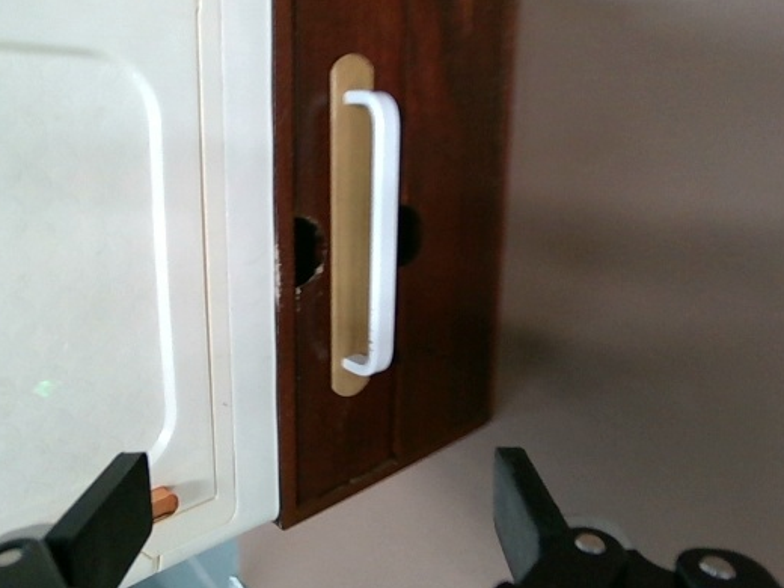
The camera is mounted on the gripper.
To land the fingertips on the cream box @ (x=42, y=252), translate the gripper five inches left, one inch up and four inches forward.
